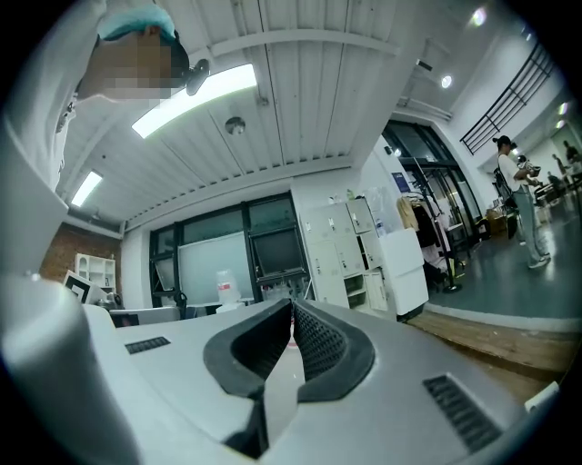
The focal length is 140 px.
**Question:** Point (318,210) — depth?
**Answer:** About 1.68 m.

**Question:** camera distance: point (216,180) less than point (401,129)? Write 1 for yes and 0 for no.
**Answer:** 1

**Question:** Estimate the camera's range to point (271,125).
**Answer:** About 1.49 m.

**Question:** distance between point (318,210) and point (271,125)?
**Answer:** About 1.25 m.

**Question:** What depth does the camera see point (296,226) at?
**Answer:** About 2.36 m.

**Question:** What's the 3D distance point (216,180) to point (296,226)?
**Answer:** About 1.63 m.

